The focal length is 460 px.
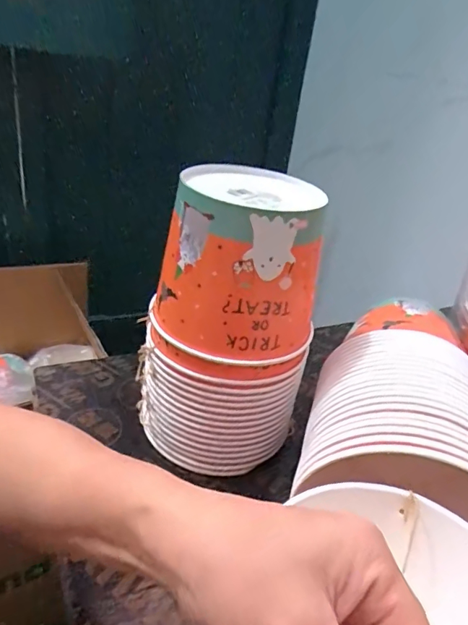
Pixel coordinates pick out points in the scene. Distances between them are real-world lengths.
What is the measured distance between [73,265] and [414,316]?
0.866 metres

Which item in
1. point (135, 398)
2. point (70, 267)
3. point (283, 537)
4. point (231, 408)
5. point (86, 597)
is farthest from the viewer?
point (70, 267)

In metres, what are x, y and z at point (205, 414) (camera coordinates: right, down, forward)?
(-0.027, 0.098, 0.440)

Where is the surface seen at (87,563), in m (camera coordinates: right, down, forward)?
(-0.119, 0.205, 0.375)

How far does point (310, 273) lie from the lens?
0.393 meters

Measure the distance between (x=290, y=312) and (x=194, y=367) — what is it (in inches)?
3.95

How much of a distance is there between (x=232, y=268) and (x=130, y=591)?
0.872 feet

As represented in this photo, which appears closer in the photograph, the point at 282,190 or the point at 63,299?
the point at 282,190

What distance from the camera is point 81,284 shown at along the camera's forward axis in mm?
1200

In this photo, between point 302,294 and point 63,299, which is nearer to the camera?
point 302,294

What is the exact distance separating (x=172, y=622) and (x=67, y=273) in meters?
0.951

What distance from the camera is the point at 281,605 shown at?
167 mm

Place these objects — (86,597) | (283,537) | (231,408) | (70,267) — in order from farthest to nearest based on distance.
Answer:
1. (70,267)
2. (231,408)
3. (86,597)
4. (283,537)

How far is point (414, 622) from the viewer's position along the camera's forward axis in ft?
0.578

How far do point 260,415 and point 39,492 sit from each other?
0.773 feet

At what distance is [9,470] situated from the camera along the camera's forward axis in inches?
10.50

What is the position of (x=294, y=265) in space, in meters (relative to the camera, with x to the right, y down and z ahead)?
(0.050, -0.039, 0.380)

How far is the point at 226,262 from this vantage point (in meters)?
0.372

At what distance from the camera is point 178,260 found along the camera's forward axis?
39.9 cm

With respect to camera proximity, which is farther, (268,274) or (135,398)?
(135,398)

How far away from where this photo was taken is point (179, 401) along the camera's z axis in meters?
0.445

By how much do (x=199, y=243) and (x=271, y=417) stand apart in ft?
0.631

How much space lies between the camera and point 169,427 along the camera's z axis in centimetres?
46.8
